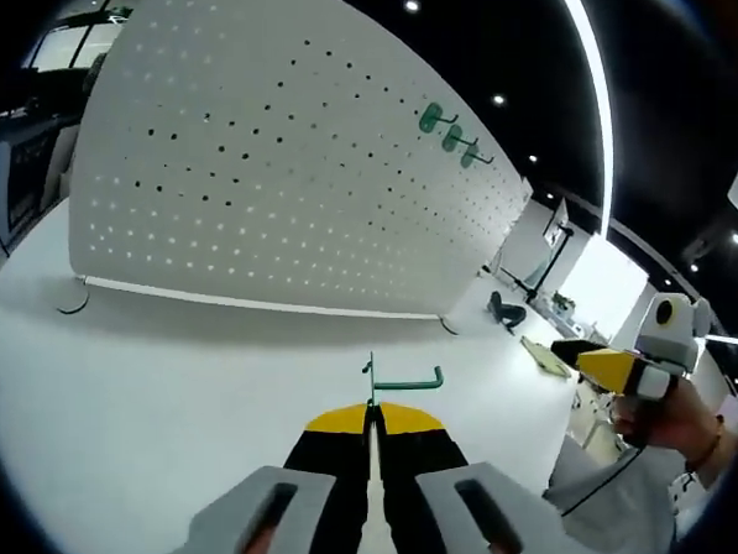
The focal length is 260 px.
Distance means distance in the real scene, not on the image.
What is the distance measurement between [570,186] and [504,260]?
79.79 inches

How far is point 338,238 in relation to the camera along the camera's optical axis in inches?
12.97

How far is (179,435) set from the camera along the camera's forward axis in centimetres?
13.4

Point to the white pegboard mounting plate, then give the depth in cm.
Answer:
(276, 189), 25.2 cm

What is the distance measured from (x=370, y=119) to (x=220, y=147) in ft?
0.526

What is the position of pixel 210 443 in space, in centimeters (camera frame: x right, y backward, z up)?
(-12.4, -14.6, -13.0)

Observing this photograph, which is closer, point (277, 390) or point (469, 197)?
point (277, 390)

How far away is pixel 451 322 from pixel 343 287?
0.362 metres

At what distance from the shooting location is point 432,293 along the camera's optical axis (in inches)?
20.57

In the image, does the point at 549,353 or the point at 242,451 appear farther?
the point at 549,353

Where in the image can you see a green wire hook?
(402, 385)

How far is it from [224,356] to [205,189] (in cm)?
16.9

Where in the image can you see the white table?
(152, 387)

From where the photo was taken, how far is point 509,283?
212.6 centimetres

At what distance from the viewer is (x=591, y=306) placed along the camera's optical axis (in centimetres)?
362.3

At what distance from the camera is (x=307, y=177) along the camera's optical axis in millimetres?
261

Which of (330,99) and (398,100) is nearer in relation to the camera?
(330,99)

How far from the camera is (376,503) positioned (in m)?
0.164

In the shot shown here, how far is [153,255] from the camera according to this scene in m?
0.211

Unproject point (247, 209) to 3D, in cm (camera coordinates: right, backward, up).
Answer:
(-12.7, -24.7, 7.1)
